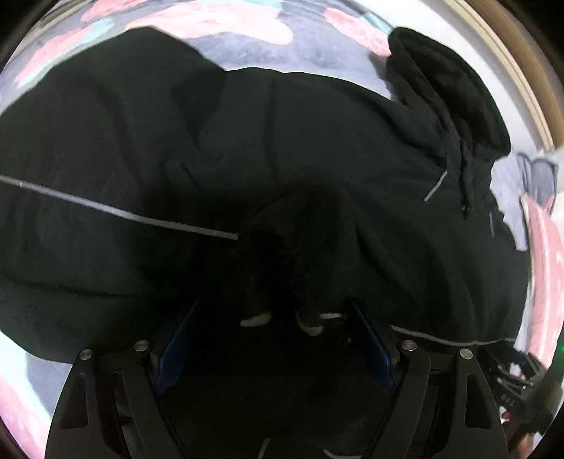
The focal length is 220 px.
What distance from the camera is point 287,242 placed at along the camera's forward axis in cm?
10.1

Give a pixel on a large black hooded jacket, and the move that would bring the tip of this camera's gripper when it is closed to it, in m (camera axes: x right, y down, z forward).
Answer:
(282, 148), offset (0.002, -0.086, -0.016)

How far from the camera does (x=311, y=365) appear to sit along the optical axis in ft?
0.306

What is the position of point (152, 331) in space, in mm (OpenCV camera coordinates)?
(-64, 46, 88)

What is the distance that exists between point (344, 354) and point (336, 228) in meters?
0.065

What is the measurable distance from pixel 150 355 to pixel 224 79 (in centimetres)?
16.5

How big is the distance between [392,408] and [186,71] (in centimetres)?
19.9

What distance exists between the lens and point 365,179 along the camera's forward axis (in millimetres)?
122

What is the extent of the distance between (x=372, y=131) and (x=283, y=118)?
6.7cm

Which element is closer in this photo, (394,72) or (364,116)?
(364,116)

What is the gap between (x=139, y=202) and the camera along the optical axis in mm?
89

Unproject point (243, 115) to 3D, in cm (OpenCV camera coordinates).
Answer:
(-2.2, -7.5, 11.5)

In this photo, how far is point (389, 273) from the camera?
0.371 ft

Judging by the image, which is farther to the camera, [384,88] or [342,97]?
[384,88]

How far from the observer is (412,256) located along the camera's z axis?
120 mm

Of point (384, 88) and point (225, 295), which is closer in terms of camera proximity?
point (225, 295)

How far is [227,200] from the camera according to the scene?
0.342 ft

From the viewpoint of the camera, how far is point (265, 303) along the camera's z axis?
0.332ft
